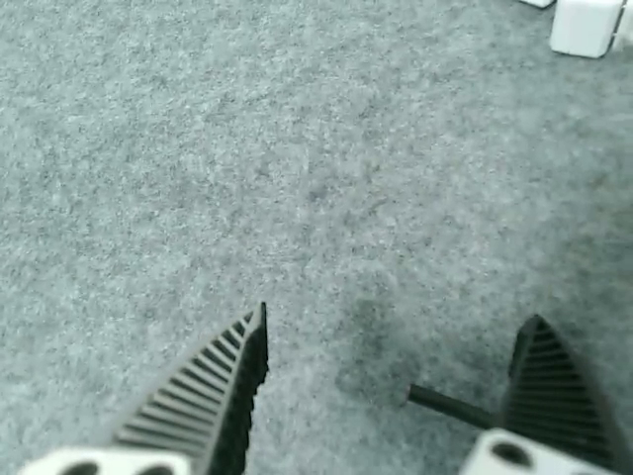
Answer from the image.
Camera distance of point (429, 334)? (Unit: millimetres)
139 millimetres
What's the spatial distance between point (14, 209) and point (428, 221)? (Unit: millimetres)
163 millimetres
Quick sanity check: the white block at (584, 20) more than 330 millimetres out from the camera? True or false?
False
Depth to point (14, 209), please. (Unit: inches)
7.2 inches
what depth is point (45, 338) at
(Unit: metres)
0.165 metres
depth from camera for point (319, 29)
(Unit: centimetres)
17.7 centimetres
